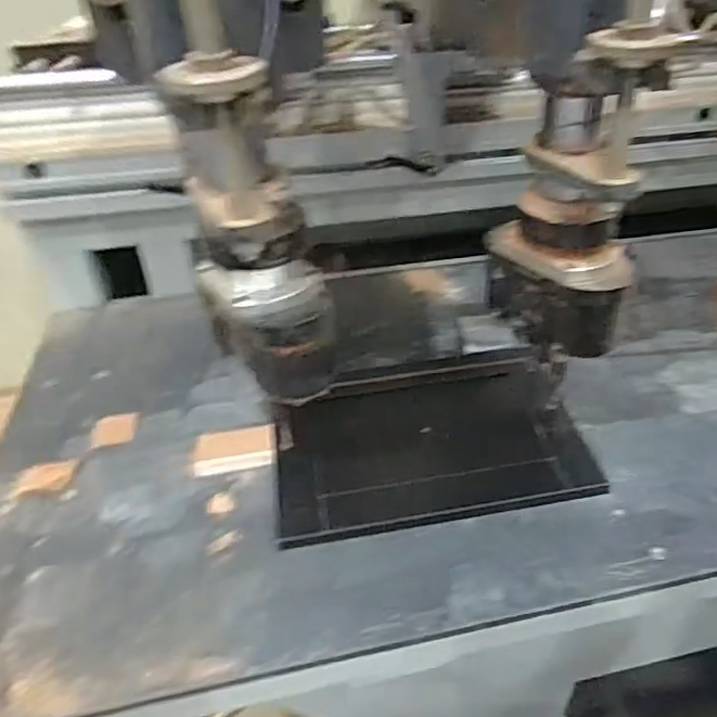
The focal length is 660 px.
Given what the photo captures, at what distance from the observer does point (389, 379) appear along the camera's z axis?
2.214 ft

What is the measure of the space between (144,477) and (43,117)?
40.5 cm

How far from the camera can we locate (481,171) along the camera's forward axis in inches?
30.71

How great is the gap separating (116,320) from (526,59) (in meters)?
0.603

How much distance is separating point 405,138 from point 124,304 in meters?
0.416

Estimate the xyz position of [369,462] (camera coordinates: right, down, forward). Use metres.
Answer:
(0.012, 0.096, 0.605)

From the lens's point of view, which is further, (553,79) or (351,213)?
(351,213)

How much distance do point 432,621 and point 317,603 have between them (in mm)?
89

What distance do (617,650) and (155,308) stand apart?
68.8cm

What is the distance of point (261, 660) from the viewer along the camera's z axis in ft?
1.543

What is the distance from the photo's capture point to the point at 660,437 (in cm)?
59.2

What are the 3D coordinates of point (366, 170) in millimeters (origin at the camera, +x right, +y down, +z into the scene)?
(13, -222, 802)

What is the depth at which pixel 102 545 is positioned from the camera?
56.7 centimetres

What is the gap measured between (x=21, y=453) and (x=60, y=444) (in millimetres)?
33

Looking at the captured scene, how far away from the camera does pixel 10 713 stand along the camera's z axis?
463mm

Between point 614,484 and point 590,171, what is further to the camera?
point 614,484

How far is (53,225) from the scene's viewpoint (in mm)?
814

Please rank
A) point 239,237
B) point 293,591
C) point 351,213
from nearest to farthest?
1. point 239,237
2. point 293,591
3. point 351,213

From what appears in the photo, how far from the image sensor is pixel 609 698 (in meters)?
0.977

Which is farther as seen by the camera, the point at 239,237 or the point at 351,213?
the point at 351,213

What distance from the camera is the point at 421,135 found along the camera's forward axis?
78.1 cm

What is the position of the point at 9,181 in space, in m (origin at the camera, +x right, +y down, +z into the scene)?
(-0.365, -0.186, 0.764)

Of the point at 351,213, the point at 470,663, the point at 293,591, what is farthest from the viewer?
the point at 351,213
